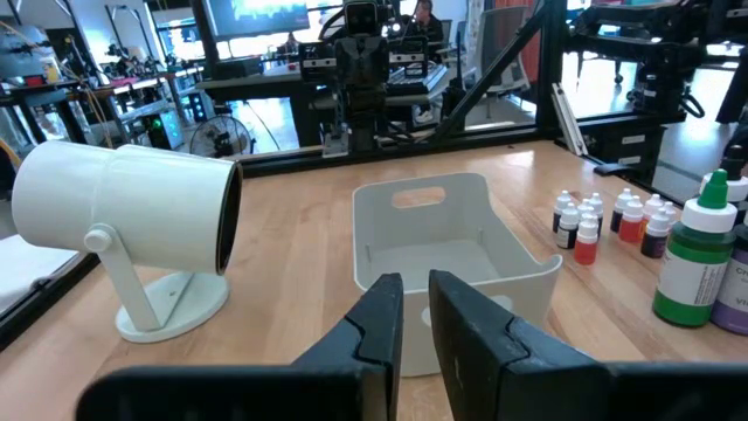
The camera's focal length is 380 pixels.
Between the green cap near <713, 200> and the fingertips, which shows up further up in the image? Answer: In the image, the green cap near <713, 200> appears further up.
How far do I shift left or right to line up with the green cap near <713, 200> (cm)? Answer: My estimate is 21.0 cm to the right.
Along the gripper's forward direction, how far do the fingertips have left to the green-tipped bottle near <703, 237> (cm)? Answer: Close to 13.6 cm.
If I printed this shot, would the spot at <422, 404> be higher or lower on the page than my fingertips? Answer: In the shot, the spot at <422, 404> appears lower than the fingertips.
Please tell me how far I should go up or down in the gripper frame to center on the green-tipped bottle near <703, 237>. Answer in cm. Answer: Move the gripper 4.5 cm down.
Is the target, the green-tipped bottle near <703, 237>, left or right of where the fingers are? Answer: I'm going with right.
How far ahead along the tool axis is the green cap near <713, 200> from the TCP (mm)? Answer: 139 mm in the pointing direction.
